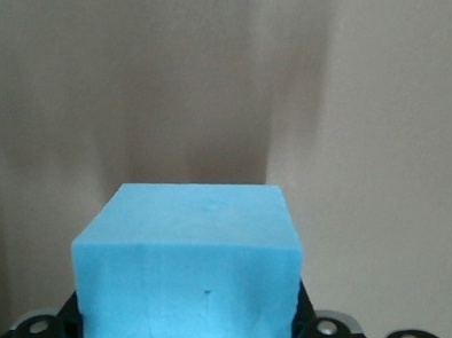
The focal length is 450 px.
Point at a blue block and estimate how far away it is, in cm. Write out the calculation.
Position in the image: (187, 268)
Edges: (77, 293), (297, 293)
Size in pixels = 297 - 77 = 220 px
Actual size ≈ 5.8 cm
Distance = focal length * actual size / size in pixels = 450 * 5.8 / 220 = 11.9 cm
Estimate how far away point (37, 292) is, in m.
0.202
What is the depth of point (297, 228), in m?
0.203
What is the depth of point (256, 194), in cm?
15.4
